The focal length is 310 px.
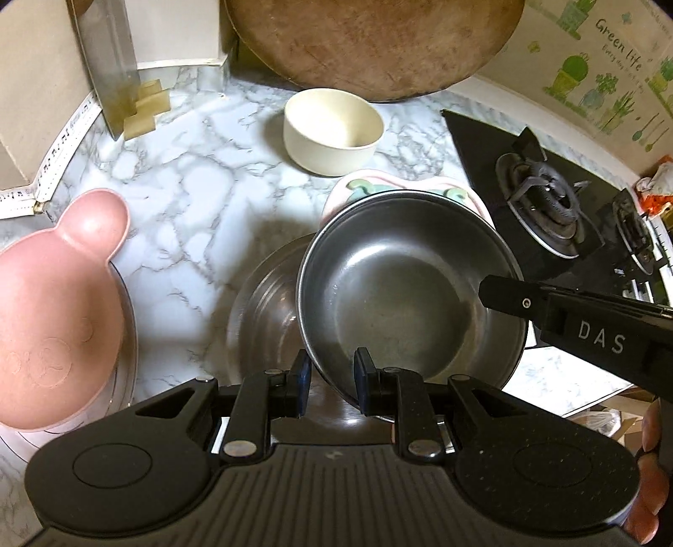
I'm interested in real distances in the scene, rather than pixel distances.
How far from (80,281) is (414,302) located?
0.842 ft

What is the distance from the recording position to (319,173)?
0.338 metres

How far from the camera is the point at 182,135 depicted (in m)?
0.325

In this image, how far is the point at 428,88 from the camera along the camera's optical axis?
395 millimetres

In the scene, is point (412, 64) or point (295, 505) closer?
point (295, 505)

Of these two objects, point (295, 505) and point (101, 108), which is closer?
point (295, 505)

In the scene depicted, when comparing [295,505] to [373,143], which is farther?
[373,143]

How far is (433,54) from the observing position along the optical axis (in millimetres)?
334

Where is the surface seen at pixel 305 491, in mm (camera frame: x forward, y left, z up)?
(48, 5, -38)

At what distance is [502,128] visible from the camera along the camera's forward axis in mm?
505

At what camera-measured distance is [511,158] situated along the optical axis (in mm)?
441

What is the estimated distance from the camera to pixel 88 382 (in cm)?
17.5

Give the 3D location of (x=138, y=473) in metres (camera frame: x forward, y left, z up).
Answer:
(0.045, 0.039, -0.038)

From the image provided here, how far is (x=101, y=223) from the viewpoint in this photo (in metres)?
0.207

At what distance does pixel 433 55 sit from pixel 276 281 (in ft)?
1.234

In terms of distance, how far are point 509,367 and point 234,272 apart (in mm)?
227

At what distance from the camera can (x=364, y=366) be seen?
0.391 ft

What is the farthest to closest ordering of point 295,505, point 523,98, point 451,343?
point 523,98 → point 451,343 → point 295,505

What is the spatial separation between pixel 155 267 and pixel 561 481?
302mm

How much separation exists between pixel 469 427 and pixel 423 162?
0.386 m

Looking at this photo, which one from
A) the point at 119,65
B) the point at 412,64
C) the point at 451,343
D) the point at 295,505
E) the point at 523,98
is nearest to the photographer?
the point at 295,505

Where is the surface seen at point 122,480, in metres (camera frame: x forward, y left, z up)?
(0.042, 0.041, -0.039)

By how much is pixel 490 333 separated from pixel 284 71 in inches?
15.72
